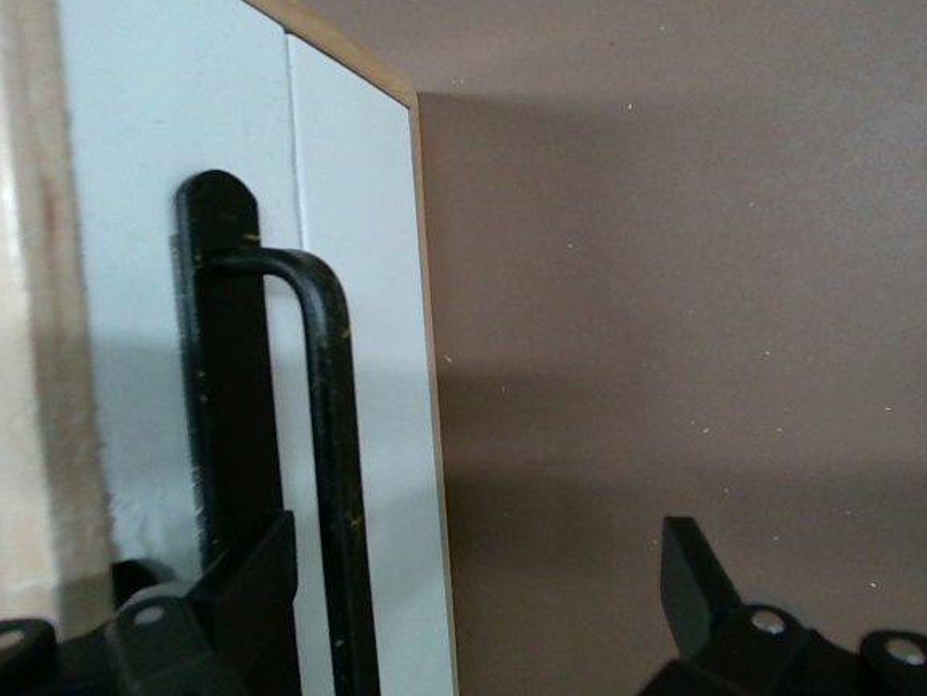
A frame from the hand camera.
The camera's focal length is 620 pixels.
Aiming the tool tip at the handle bar located at 330,457 without moving forward requires 0.036 m left and 0.028 m up.
